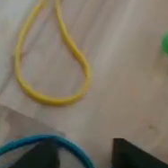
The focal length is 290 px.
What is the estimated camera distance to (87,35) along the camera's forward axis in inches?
4.29

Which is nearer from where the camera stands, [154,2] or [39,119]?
[39,119]

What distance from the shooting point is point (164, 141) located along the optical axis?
9.4cm

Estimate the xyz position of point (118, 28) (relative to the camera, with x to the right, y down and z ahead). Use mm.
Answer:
(12, -21, 111)

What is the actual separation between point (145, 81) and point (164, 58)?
1.2 centimetres

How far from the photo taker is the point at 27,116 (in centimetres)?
9.3

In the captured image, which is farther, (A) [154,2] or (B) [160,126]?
(A) [154,2]

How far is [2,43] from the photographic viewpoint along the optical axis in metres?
0.104

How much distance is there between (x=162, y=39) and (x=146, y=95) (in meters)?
0.024

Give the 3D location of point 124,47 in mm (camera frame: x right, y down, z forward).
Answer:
(14, -13, 108)

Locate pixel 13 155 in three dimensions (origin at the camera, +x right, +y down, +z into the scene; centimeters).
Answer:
(-2.2, 2.2, 8.8)

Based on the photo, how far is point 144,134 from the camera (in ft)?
0.308

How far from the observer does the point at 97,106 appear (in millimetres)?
97

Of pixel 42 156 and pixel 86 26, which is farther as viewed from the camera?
pixel 86 26

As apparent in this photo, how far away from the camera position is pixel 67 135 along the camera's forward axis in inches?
3.65

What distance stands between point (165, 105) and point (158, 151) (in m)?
0.016

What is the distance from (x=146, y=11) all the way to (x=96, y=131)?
0.052 meters

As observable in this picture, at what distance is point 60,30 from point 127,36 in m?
0.025

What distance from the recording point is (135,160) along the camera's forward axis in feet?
0.278

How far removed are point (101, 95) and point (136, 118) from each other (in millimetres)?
13

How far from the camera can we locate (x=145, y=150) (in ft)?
0.316
